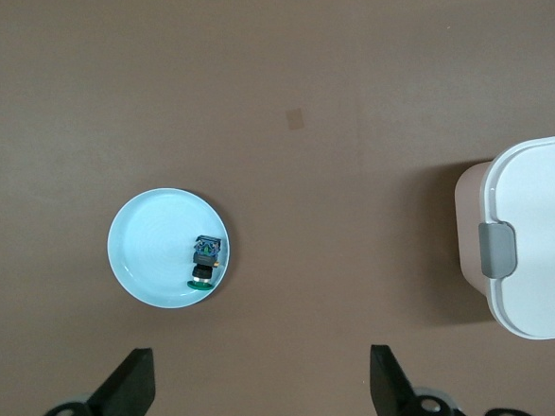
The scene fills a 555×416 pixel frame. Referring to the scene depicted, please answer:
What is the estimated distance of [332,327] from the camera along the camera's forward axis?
0.576 meters

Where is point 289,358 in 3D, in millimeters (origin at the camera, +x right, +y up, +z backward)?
(20, -242, -582)

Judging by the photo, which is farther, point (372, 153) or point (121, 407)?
point (372, 153)

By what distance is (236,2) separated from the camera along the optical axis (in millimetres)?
541

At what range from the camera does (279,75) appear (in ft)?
1.798

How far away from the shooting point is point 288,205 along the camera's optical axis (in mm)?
563

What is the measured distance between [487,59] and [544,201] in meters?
0.254

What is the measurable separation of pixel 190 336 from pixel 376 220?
346 millimetres

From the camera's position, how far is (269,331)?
0.579m

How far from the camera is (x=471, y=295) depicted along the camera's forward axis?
566 millimetres

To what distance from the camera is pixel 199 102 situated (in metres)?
0.554

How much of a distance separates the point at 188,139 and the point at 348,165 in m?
0.245

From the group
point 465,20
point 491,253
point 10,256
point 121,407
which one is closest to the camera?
point 121,407

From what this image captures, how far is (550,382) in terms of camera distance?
57.3 cm

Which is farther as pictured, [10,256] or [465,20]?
[10,256]

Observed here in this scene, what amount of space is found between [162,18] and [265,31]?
0.502 ft

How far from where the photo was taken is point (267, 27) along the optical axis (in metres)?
0.543

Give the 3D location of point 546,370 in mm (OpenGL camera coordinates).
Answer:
(437, -263, -572)

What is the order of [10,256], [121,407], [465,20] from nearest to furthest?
[121,407] → [465,20] → [10,256]

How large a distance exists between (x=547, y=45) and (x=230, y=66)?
473 mm

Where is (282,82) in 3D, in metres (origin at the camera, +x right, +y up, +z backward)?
(0.007, 0.186, -0.549)

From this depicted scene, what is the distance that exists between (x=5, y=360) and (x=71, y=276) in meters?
0.179

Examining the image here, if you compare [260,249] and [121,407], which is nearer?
[121,407]
